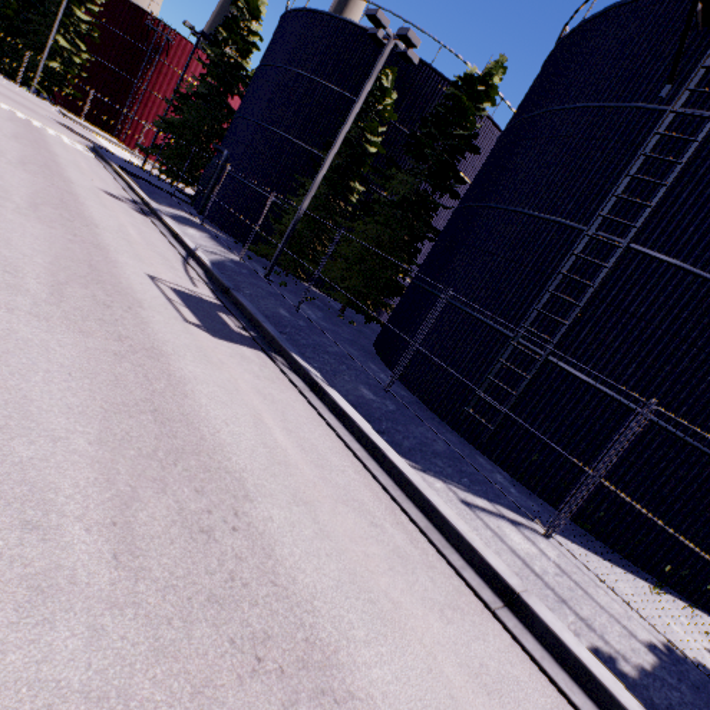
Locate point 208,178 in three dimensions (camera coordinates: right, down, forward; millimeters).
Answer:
(-8706, -10389, 27526)

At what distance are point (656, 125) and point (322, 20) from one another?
19627mm

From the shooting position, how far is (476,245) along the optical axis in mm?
14214

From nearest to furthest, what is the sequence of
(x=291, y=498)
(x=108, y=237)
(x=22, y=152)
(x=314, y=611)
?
(x=314, y=611)
(x=291, y=498)
(x=108, y=237)
(x=22, y=152)

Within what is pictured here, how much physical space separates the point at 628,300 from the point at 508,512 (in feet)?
18.8

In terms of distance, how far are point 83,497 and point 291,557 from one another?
1912mm

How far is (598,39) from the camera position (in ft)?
44.1

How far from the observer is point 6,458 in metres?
3.56

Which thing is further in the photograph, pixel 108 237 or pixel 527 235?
pixel 527 235

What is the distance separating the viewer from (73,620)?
107 inches

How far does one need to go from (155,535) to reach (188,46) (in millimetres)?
56660

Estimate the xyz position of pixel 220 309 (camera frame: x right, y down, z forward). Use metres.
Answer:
(-3.29, -1.09, 11.15)

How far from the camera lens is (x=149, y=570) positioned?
3341 millimetres

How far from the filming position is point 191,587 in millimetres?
3403

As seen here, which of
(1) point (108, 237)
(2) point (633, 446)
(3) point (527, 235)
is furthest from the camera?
(3) point (527, 235)

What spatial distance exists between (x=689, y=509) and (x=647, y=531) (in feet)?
3.14

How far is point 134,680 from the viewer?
2595 mm

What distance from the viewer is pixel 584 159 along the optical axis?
12.2m

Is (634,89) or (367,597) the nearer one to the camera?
(367,597)

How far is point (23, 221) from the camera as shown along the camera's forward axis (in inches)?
355

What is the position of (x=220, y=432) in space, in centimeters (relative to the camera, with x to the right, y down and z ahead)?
(-172, 99, 576)

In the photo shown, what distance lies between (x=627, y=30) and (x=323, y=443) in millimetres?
13671
